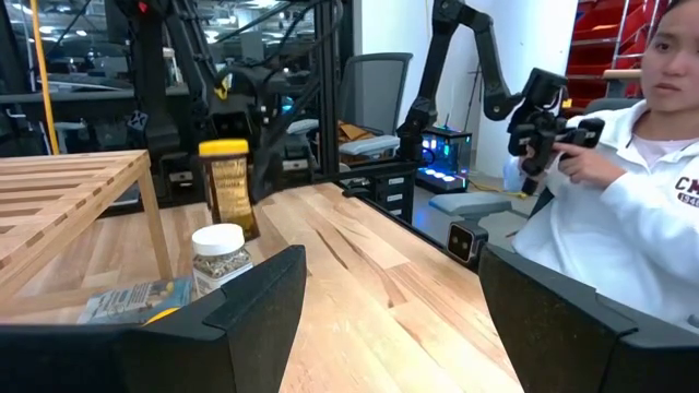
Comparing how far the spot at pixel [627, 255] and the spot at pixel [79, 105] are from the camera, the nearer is the spot at pixel [627, 255].
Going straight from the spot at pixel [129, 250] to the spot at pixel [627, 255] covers 730 mm.
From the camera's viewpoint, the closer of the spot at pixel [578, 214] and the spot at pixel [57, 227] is the spot at pixel [57, 227].
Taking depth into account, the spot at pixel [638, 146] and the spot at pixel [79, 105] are 1566 mm apart.
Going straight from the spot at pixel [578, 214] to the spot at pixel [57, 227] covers 629 mm.
